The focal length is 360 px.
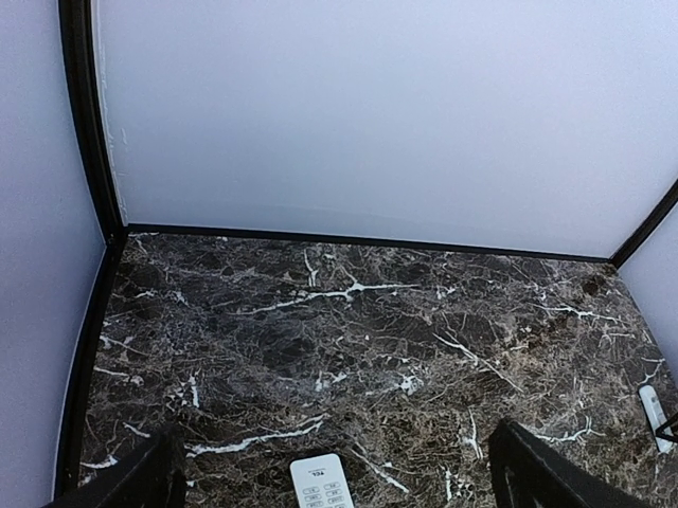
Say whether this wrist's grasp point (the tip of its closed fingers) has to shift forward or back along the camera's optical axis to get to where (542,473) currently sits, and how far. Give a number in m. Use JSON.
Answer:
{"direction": "back", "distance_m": 0.030}

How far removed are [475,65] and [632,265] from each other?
0.786 meters

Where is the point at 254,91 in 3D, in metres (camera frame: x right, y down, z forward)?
(-0.093, -0.202, 0.412)

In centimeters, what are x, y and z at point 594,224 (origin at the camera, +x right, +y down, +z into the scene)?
(61.6, -7.1, 68.9)

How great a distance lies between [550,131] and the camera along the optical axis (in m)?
0.496

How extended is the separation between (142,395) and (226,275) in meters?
0.204

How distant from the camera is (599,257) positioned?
0.796 meters

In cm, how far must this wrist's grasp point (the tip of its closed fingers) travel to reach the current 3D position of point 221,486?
31.3

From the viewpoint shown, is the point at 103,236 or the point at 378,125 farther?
the point at 103,236

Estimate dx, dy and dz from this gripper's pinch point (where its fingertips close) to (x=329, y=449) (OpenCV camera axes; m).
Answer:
(-0.002, 0.164, 0.277)

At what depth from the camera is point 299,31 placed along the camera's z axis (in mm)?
361

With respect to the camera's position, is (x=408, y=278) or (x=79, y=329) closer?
(x=79, y=329)

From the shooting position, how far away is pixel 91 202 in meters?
0.457

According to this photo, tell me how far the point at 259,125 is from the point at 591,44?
50.6 centimetres

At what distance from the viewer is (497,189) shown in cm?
58.2

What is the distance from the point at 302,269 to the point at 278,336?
0.118 meters

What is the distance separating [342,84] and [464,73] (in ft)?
0.540

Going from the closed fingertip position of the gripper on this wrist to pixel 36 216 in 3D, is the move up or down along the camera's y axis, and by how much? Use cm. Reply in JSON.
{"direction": "up", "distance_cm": 9.6}

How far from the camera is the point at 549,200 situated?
0.616 m

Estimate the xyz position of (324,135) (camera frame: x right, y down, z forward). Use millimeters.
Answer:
(-7, -161, 474)

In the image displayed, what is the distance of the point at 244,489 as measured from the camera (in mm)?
319

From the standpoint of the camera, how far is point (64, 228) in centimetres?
37.6

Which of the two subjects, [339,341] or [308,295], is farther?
[308,295]

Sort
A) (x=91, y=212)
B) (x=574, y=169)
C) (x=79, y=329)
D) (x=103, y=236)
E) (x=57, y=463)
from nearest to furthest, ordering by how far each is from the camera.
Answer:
(x=57, y=463)
(x=79, y=329)
(x=91, y=212)
(x=103, y=236)
(x=574, y=169)

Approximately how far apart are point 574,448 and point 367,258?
45.6 centimetres

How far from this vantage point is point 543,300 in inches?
24.02

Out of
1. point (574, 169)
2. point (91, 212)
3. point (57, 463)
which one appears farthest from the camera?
point (574, 169)
